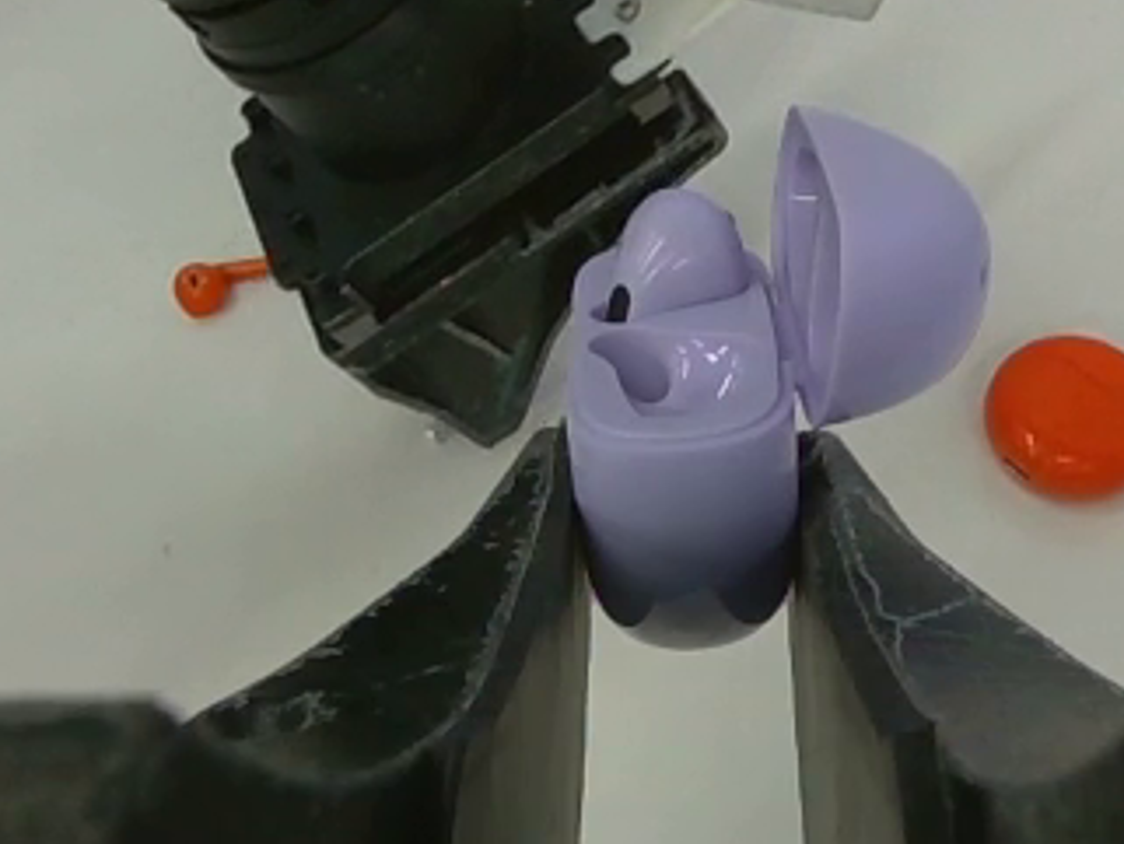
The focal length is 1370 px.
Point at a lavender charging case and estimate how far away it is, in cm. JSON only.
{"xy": [709, 348], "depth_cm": 12.3}
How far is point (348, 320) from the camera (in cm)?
28.9
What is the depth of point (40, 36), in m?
0.495
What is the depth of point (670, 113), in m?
0.299
